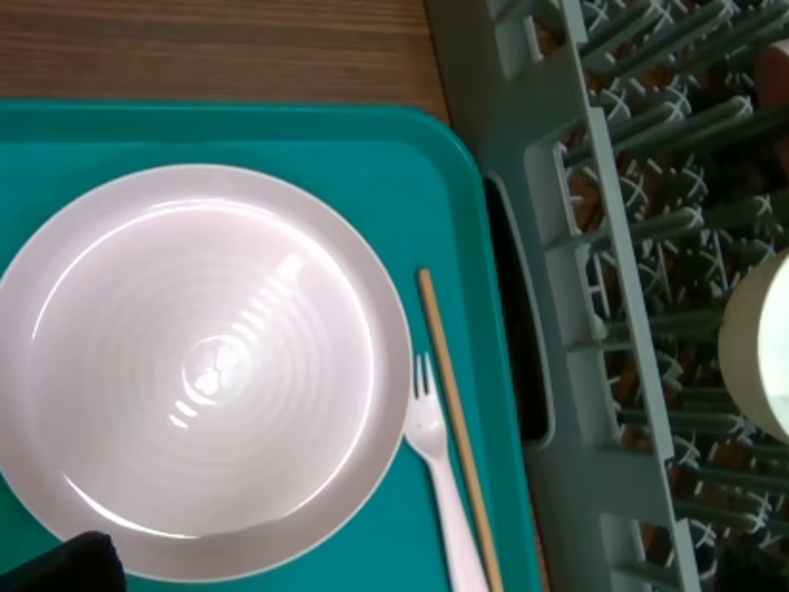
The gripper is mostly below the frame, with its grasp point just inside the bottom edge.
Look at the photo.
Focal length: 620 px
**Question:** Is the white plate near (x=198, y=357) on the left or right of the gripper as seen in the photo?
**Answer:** The answer is left.

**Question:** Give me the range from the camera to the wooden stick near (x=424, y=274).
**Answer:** Looks like 13.3 inches.

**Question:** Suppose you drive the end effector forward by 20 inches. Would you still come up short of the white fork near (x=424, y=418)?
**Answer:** nope

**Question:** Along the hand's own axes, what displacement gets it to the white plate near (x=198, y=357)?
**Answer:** It's 4.1 inches left, 2.4 inches down and 7.4 inches forward.

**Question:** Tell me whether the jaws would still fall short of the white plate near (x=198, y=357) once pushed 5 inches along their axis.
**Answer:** yep

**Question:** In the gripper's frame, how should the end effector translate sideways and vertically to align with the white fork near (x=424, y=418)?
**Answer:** To line the gripper up with the white fork near (x=424, y=418) in its own frame, it should move 0.1 inches right and 4.2 inches down.

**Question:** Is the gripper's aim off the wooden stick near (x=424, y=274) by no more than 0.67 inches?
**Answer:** nope

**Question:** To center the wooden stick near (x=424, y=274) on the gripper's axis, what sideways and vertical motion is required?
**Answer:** Move 0.1 inches right and 1.6 inches down.

